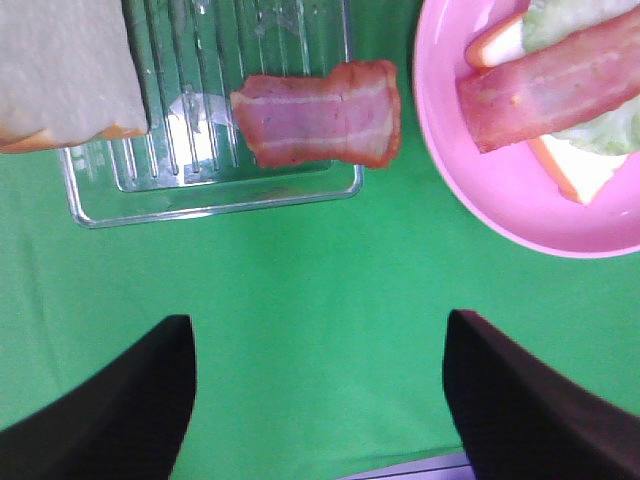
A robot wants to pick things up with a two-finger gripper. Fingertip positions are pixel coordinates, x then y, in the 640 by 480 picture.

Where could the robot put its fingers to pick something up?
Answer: [[223, 170], [230, 222]]

